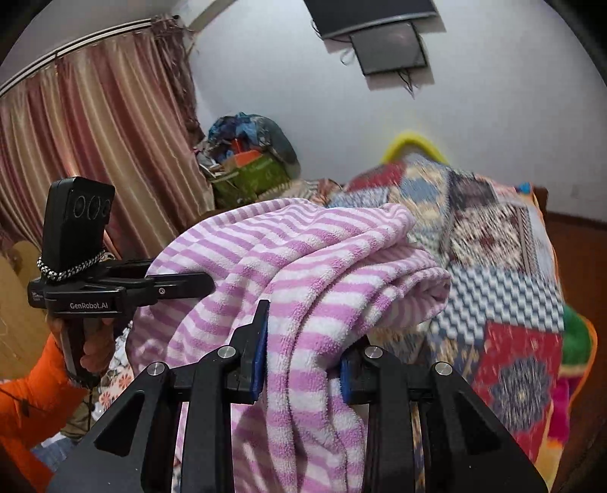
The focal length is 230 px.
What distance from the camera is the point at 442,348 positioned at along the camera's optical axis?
0.881 feet

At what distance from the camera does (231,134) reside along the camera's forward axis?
1564 mm

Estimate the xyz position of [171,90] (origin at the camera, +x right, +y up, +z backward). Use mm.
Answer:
(-1109, 1419, -1485)

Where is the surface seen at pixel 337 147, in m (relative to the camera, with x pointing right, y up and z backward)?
(0.278, 0.739, -1.547)

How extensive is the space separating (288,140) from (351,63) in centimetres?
77.0

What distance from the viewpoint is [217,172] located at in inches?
65.77

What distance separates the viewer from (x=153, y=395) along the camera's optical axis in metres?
0.057

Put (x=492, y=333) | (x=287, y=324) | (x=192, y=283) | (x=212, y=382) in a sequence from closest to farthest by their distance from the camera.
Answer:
(x=212, y=382) < (x=287, y=324) < (x=192, y=283) < (x=492, y=333)

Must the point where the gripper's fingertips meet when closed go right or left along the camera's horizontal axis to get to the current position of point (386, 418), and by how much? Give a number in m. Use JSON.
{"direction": "right", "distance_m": 0.024}

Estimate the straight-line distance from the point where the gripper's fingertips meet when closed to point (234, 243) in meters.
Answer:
0.083

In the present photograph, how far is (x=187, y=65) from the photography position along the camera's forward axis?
1.520 metres

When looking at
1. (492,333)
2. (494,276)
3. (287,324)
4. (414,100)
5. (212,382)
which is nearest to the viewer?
(212,382)

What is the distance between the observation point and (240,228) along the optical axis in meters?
0.198

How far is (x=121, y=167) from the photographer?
122.8 cm

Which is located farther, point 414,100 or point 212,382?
point 414,100

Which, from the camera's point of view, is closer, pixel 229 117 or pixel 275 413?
pixel 275 413

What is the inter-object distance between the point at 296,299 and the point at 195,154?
2.071m

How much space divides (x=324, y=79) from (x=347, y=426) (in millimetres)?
1677

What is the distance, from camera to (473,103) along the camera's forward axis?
861 mm

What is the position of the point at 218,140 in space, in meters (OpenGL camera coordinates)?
(-0.620, 0.872, -1.623)

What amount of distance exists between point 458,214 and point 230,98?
1953 millimetres

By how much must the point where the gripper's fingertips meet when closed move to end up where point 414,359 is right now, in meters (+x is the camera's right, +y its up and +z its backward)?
(0.151, -0.104, -0.130)

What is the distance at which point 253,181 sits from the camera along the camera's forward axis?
1608 mm

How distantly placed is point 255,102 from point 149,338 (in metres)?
1.912

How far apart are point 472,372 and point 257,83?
1987 millimetres

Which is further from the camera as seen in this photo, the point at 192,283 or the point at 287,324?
the point at 192,283

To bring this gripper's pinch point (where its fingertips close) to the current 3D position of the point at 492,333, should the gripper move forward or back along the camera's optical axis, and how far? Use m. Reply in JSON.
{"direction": "forward", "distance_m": 0.113}
